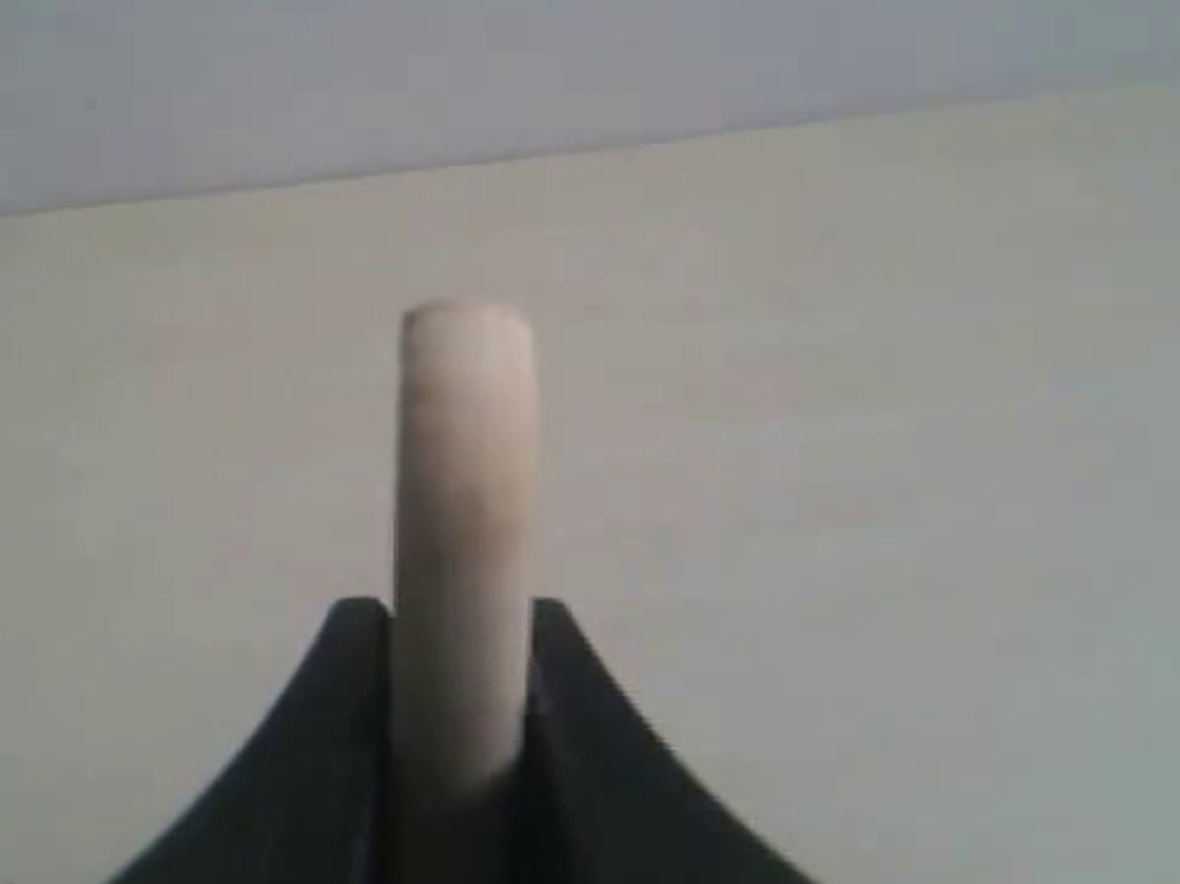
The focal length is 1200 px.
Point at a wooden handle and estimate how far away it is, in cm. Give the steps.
Position in the image: (472, 636)
Edge pixels: (394, 644), (529, 648)
Span in pixels = √((529 - 394)² + (648 - 644)²) = 135 px
Actual span ≈ 1.0 cm
Distance = focal length × actual span / span in pixels = 1200 × 1.0 / 135 = 8.9 cm
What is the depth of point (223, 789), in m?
0.083
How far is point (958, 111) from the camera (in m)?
0.486
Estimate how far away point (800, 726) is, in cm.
28.8
